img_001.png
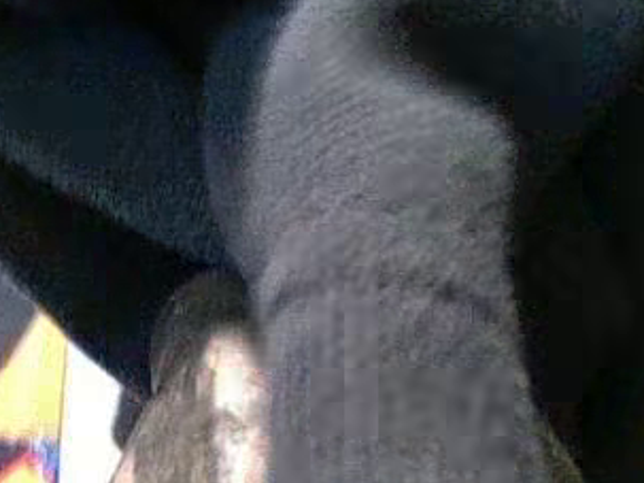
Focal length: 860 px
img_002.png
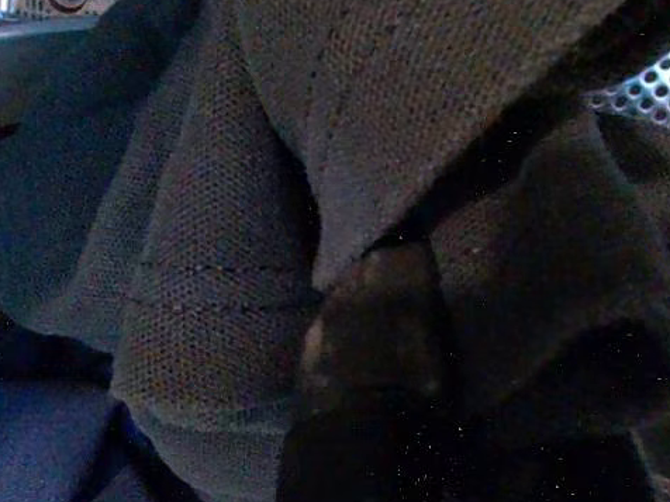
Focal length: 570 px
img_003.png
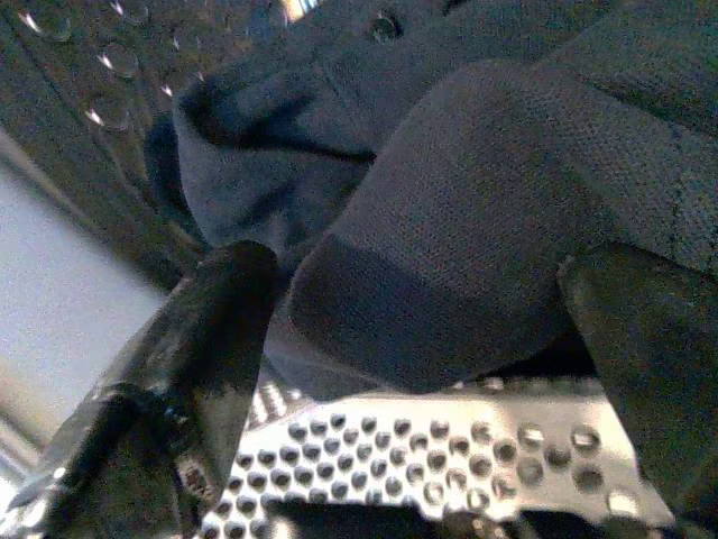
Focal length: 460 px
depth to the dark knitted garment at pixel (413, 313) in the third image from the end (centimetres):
5.0
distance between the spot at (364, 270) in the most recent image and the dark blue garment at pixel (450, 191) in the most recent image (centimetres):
2.4
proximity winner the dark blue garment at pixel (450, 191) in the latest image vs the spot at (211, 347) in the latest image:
spot at (211, 347) in the latest image
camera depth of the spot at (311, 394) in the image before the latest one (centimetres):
6.6
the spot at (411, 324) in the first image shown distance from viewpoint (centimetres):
4.9
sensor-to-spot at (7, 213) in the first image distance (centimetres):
8.2
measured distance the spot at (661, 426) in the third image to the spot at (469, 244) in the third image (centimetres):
4.5
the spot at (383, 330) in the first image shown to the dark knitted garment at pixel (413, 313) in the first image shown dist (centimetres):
0.2
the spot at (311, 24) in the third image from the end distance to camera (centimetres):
5.8
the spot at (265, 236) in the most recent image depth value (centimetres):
13.6
